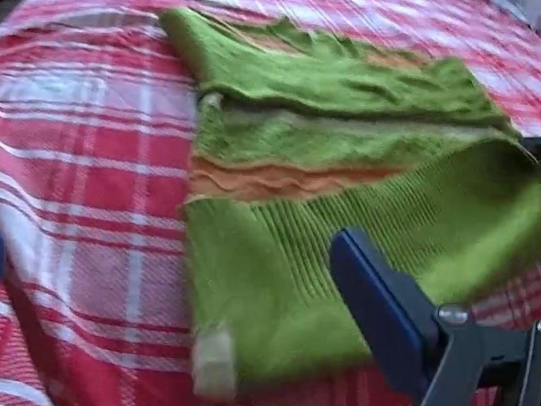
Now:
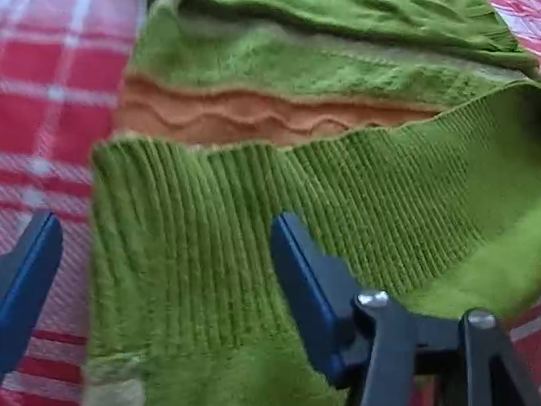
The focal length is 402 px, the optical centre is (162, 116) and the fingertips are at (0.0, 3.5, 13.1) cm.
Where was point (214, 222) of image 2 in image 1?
[261, 247]
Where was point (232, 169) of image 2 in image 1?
[268, 216]
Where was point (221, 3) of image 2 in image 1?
[251, 98]
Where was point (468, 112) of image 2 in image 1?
[438, 166]
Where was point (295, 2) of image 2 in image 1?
[304, 93]
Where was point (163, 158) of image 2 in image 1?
[223, 210]
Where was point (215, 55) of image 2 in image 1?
[250, 139]
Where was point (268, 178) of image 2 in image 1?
[291, 220]
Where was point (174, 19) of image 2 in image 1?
[219, 114]
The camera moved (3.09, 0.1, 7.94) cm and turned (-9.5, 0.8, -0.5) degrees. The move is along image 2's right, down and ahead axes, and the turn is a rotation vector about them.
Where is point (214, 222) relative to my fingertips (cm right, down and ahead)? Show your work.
In image 1: (261, 247)
Lens distortion: too large to triangulate
Estimated depth: about 13.0 cm
Right of the camera = (x - centre x) * depth / focal length = (214 - 162) * 13.0 / 402 = 1.7 cm
Down from the camera = (y - centre y) * depth / focal length = (222 - 116) * 13.0 / 402 = 3.4 cm
From the fingertips = (right, down, depth) - fingertips = (1.7, 3.4, 13.0) - (0.0, 3.5, 13.1) = (1.7, -0.1, -0.1) cm
If I closed now, would that point be between the fingertips? yes
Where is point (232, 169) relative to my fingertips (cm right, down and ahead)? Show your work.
In image 1: (268, 216)
Lens distortion: too large to triangulate
Estimated depth: about 14.8 cm
Right of the camera = (x - centre x) * depth / focal length = (232 - 162) * 14.8 / 402 = 2.6 cm
Down from the camera = (y - centre y) * depth / focal length = (169 - 116) * 14.8 / 402 = 2.0 cm
From the fingertips = (right, down, depth) - fingertips = (2.6, 2.0, 14.8) - (0.0, 3.5, 13.1) = (2.6, -1.5, 1.7) cm
If I closed now, would that point be between the fingertips? no
